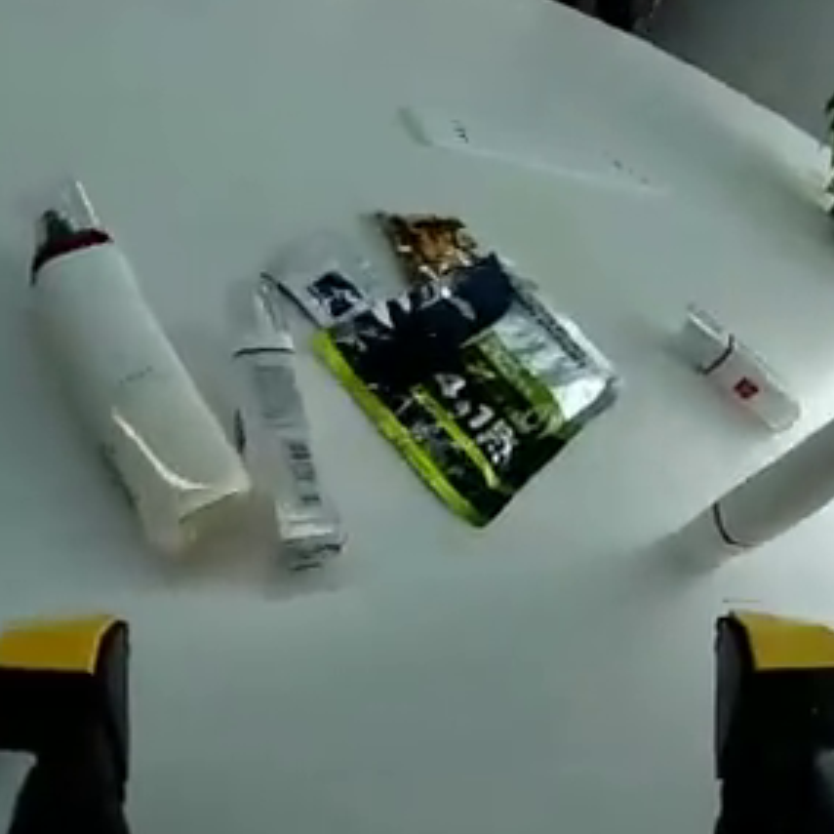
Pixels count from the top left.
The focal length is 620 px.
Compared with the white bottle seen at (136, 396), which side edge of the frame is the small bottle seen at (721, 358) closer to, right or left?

right

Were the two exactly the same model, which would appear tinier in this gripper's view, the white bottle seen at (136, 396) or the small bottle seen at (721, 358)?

the small bottle

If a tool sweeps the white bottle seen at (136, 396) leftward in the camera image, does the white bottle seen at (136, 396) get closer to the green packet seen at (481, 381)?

no

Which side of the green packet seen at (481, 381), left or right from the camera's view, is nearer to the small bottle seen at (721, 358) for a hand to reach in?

right

